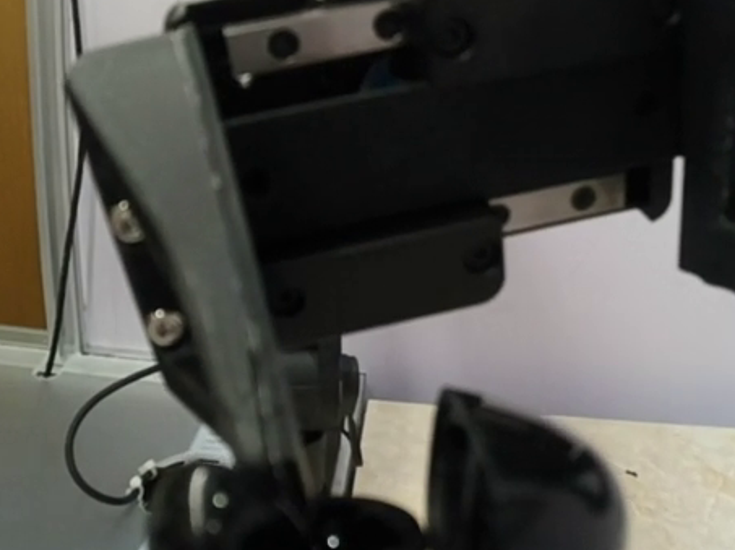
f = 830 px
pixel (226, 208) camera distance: 10.1 cm
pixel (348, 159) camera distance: 15.0 cm
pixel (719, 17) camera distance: 13.2 cm
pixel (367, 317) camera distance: 16.0 cm
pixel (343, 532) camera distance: 9.6 cm
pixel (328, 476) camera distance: 60.5 cm
